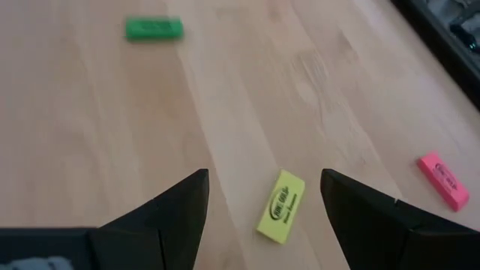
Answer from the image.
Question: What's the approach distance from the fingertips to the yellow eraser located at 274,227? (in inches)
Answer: Roughly 1.2 inches ahead of the tips.

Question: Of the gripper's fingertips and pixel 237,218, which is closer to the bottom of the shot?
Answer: Pixel 237,218 is closer to the bottom edge than the gripper's fingertips.

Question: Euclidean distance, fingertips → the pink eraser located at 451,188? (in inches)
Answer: The pink eraser located at 451,188 is 7.6 inches away.

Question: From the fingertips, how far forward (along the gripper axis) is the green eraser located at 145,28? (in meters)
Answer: 0.129 meters in the pointing direction.

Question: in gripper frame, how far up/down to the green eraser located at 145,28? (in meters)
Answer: For the arm to point straight at the green eraser located at 145,28, its up/down shift in the gripper's frame is 0.069 meters up.

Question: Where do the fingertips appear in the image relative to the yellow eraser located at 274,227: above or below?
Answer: In the image, the fingertips are above the yellow eraser located at 274,227.

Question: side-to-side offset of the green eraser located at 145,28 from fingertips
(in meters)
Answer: I'd say 0.092 meters to the left.

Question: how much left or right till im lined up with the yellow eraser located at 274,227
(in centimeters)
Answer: Roughly 1.1 centimeters to the right for the yellow eraser located at 274,227.

